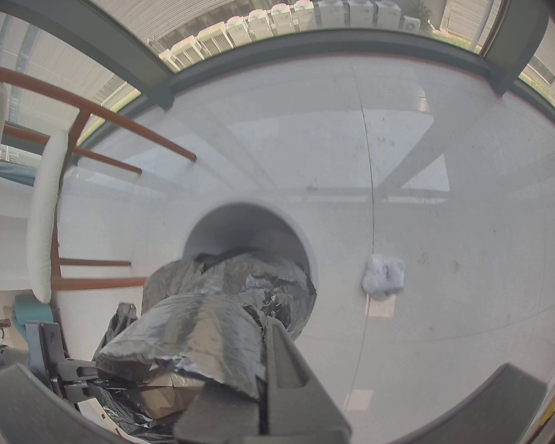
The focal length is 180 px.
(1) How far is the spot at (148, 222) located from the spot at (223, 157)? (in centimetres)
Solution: 42.6 cm
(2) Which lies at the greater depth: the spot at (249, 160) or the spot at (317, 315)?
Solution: the spot at (249, 160)
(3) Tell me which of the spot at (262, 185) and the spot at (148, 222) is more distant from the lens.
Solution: the spot at (148, 222)
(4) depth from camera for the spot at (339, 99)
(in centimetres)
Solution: 47.8 cm
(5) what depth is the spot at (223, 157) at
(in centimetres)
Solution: 56.0 cm
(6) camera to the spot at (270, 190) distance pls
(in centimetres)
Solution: 50.5 cm
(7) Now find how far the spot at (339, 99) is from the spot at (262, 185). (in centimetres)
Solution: 36.3 cm
